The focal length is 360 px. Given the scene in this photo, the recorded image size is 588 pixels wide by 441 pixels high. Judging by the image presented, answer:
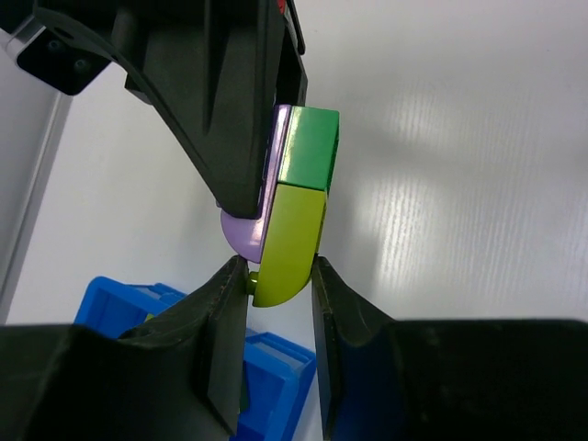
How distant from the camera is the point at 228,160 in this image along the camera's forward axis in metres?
0.13

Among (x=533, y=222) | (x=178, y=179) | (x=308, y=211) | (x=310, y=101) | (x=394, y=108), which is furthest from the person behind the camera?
(x=178, y=179)

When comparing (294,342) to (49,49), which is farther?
(294,342)

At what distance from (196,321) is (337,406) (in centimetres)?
3.8

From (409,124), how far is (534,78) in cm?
11.0

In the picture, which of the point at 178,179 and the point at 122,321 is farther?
the point at 178,179

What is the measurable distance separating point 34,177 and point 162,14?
0.45m

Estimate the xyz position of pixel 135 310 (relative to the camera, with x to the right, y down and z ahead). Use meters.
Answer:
(-0.160, 0.088, 0.352)

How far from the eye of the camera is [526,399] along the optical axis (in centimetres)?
2.9

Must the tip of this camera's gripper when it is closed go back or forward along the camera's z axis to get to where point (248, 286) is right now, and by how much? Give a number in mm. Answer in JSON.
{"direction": "back", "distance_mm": 25}

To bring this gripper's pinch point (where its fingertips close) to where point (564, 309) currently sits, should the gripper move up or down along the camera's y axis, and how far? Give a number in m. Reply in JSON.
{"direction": "down", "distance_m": 0.050}

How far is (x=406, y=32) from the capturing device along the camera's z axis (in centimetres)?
35.1

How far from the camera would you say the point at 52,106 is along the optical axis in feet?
1.62

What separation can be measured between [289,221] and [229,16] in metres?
0.08

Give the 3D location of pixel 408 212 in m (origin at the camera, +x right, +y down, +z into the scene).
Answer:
(0.099, -0.007, 0.321)

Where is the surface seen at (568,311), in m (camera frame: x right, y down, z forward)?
(0.209, 0.070, 0.274)

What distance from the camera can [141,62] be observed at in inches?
5.44

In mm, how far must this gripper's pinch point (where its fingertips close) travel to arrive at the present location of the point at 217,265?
230

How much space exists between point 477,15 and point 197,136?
0.33 meters

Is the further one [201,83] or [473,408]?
[201,83]

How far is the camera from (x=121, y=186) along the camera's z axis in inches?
16.48

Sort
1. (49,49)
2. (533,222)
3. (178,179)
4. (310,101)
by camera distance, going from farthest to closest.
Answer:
(178,179) > (310,101) > (533,222) > (49,49)

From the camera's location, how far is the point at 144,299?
28.7 cm

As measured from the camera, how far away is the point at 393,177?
0.33 meters

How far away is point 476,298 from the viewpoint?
0.29m

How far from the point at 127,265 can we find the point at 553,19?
1.572 ft

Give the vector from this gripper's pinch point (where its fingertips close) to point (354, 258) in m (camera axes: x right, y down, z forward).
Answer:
(0.058, 0.016, 0.179)
